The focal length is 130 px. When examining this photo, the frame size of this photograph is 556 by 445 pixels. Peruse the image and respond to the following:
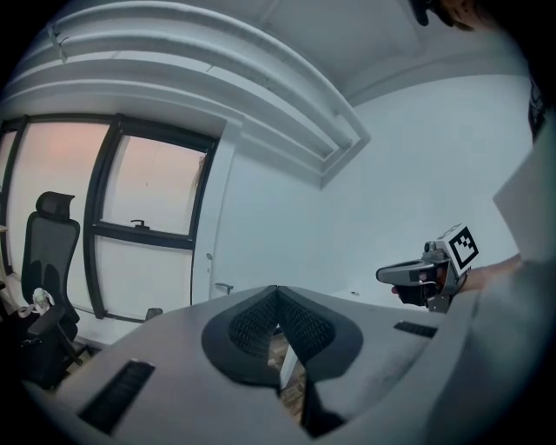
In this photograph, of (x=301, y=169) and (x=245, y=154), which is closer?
(x=245, y=154)

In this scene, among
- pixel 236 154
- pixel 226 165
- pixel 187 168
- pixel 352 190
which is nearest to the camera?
pixel 226 165

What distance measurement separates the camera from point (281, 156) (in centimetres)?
105.9

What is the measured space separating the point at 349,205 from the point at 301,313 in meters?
1.18

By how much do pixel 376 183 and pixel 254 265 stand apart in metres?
1.16

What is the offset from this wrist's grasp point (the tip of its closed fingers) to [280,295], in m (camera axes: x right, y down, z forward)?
(-0.006, 0.003, -0.018)

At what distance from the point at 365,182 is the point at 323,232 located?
589 millimetres

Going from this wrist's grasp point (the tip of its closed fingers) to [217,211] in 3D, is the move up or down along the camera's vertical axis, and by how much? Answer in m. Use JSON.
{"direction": "up", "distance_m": 0.117}

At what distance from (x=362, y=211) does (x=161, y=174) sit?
5.405 feet

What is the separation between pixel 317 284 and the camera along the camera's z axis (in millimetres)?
1187

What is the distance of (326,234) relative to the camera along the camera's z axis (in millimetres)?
1214

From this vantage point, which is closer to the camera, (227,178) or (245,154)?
(227,178)

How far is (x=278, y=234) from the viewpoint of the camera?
3.556 feet

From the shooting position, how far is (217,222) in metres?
0.78

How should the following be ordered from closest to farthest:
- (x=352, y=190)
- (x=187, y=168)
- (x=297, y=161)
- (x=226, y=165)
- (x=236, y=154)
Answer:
(x=226, y=165), (x=236, y=154), (x=187, y=168), (x=352, y=190), (x=297, y=161)

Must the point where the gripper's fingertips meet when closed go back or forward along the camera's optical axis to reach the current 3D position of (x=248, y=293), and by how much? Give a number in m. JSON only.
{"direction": "back", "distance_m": 0.023}

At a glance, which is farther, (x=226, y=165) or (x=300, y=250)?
(x=300, y=250)

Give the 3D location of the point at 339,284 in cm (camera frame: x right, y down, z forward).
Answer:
(53.1, 54.0, 100.5)

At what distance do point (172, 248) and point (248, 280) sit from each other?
677mm

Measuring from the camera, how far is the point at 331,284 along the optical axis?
1068 millimetres

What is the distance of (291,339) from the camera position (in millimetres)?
73

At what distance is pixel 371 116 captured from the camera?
0.90m

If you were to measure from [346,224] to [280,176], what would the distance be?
70.4cm

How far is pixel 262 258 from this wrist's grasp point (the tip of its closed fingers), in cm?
94.6

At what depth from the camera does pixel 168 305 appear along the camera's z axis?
84.7 cm

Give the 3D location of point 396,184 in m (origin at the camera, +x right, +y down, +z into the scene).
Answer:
(0.872, -0.273, 0.747)

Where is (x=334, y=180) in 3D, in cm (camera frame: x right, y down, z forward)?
(56.8, -41.8, 122.4)
